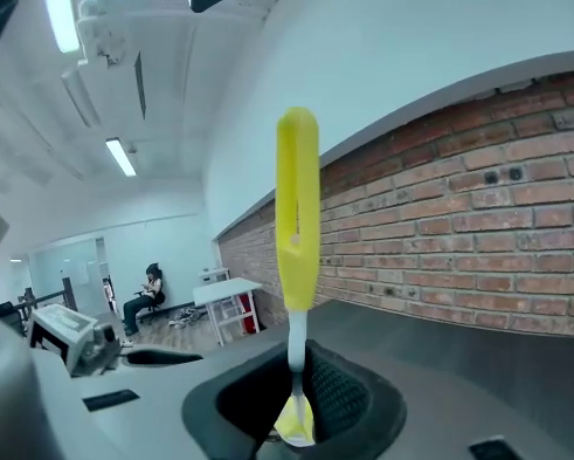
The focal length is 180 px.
farther one between the surface at (144, 196) and the surface at (207, 128):
the surface at (144, 196)
distance camera to the surface at (405, 296):
0.54 metres
the surface at (333, 117) range from camera:
0.59 metres
lens-to-surface at (150, 222) distance:
3.29 metres
farther from viewpoint the surface at (426, 213) vs the surface at (229, 266):
the surface at (229, 266)
